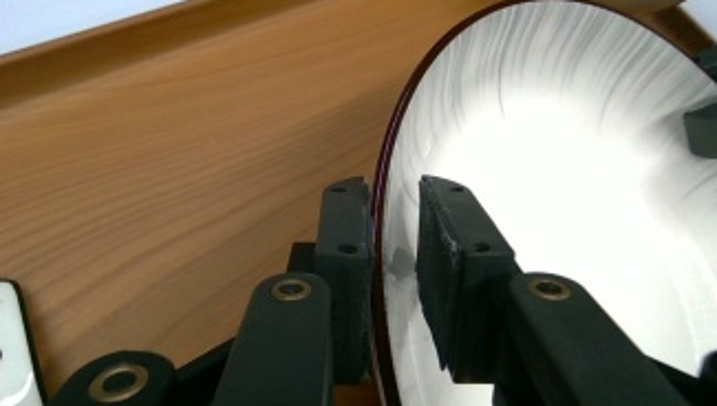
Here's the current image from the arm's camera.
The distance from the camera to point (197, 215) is 13.5cm.
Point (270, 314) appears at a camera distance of 6.7cm.
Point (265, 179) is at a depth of 14.6cm.
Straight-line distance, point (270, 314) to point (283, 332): 0.4cm.
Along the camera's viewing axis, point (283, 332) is 6.3cm out.
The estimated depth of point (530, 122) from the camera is 16.7cm.
